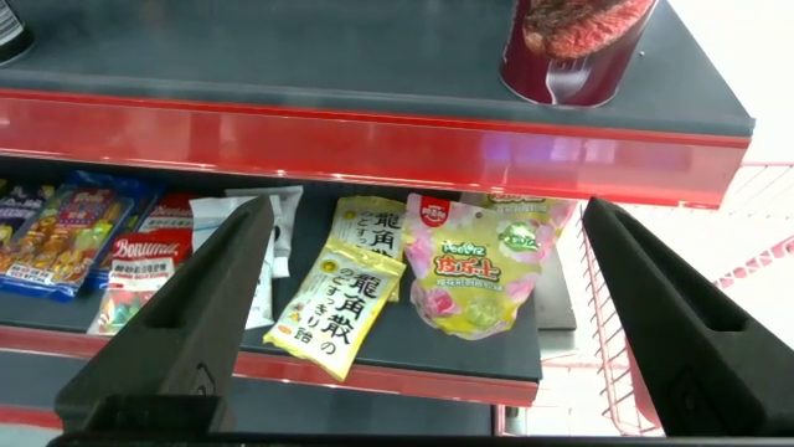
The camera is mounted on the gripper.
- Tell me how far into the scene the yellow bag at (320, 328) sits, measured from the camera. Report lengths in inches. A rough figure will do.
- 22 in
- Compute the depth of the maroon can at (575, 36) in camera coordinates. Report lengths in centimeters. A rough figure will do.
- 19 cm
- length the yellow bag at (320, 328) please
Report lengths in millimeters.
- 183 mm
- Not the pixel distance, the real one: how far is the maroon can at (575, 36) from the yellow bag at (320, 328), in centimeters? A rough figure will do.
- 47 cm
